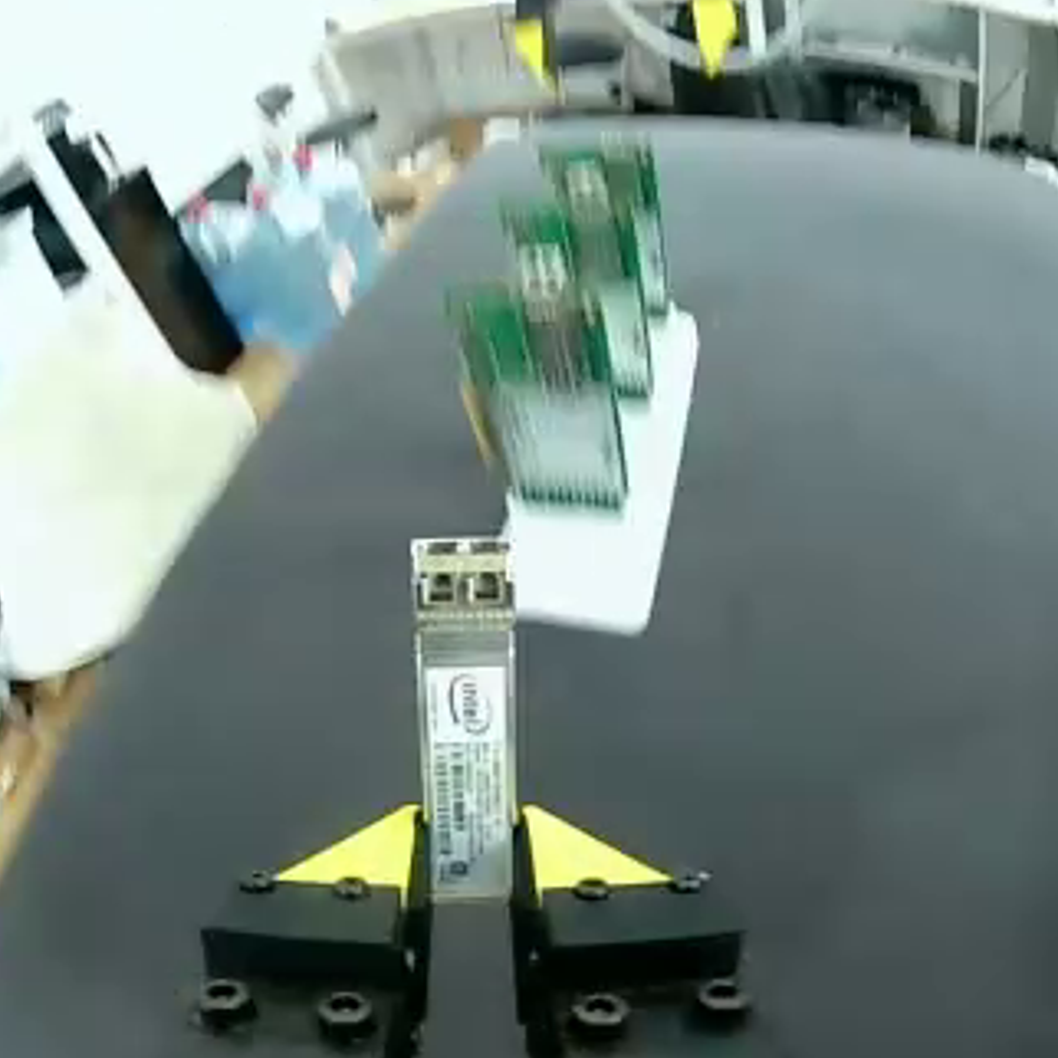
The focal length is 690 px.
Quick check: width of the slim silver metal optical module?
Answer: The slim silver metal optical module: about 14 millimetres.
What is the distance between the camera and the slim silver metal optical module?
Answer: It's 104 millimetres away.
